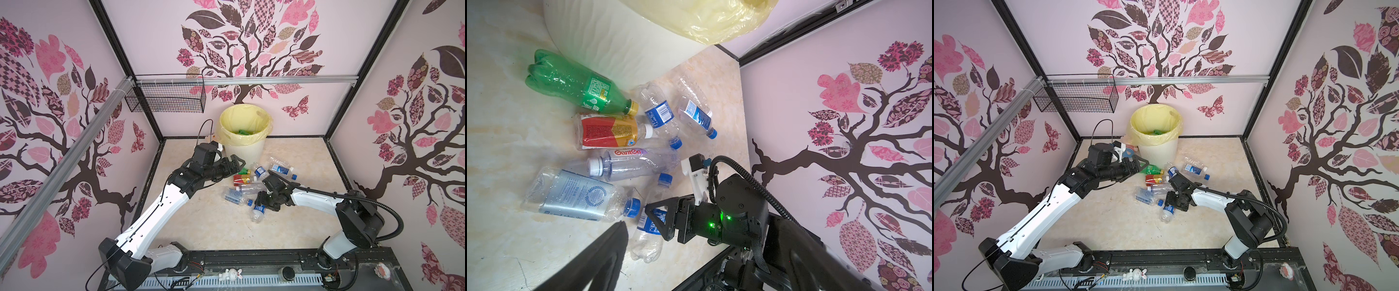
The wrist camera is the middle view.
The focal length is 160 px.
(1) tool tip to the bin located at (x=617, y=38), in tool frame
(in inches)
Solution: 4.2 inches to the left; 4.0 inches up; 7.1 inches forward
